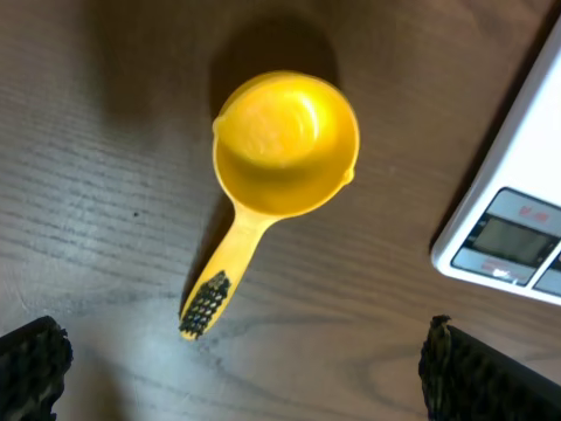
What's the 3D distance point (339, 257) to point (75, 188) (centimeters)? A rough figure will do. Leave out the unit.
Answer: 15
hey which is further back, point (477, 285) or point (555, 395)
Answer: point (477, 285)
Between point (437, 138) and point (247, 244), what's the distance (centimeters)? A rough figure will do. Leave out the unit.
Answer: 12
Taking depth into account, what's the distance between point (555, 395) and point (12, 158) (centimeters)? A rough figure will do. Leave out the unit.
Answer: 20
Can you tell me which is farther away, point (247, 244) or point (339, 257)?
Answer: point (339, 257)
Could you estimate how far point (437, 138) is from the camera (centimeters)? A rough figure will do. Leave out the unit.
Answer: 22
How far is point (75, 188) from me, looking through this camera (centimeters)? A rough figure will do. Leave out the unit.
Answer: 17
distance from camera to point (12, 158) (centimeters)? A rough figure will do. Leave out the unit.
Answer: 16
